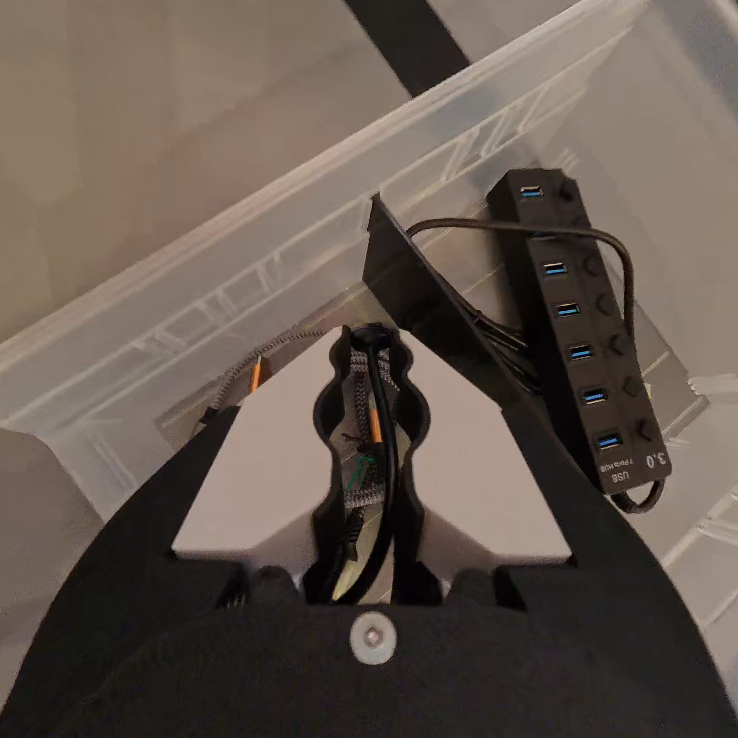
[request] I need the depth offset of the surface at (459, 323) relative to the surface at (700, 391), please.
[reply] -86 millimeters
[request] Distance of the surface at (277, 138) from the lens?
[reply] 221 millimeters
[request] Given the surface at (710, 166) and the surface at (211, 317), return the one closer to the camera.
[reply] The surface at (211, 317)
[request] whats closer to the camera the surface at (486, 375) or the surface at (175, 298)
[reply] The surface at (175, 298)
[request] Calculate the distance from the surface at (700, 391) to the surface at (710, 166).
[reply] 131 millimeters
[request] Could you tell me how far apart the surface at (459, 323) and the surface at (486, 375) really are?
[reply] 25 millimeters
